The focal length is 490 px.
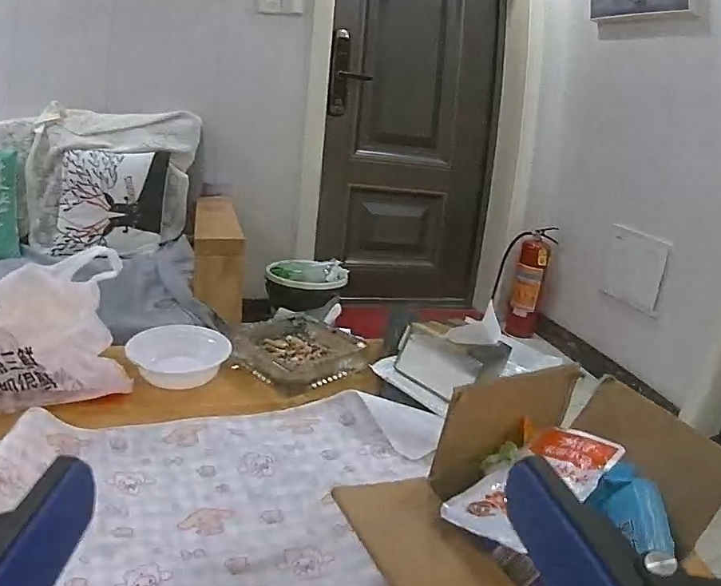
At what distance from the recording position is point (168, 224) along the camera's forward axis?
1546 millimetres

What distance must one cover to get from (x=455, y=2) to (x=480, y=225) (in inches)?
44.08

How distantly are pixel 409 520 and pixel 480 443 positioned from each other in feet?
0.274

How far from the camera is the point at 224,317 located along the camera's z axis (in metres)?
1.155

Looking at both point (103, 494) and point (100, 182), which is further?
point (100, 182)

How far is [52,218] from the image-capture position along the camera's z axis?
139.1 cm

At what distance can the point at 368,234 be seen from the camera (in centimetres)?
225.0

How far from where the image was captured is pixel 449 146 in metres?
2.236

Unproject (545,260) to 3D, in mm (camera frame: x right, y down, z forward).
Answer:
(818, -147, 2045)

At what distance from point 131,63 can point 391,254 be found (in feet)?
4.694

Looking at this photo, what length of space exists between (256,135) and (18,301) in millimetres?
1440

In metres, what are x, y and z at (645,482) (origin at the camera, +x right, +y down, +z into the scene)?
(0.185, 0.115, 0.256)

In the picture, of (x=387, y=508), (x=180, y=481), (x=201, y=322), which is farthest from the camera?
(x=201, y=322)

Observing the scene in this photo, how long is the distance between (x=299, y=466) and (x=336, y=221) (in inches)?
70.04

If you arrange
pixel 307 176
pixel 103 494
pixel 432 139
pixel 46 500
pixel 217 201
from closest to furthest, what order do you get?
pixel 46 500, pixel 103 494, pixel 217 201, pixel 307 176, pixel 432 139

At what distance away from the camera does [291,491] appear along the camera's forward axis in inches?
17.00

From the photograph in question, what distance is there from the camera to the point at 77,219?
4.544ft

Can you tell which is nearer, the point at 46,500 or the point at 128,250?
the point at 46,500

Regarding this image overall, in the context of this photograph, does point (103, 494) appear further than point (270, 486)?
No

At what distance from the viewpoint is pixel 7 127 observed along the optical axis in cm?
130.2

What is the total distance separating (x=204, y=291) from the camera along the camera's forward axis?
44.40 inches

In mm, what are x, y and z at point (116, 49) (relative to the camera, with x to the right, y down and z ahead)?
(-846, -893, 1440)

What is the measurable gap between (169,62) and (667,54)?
1.826 metres
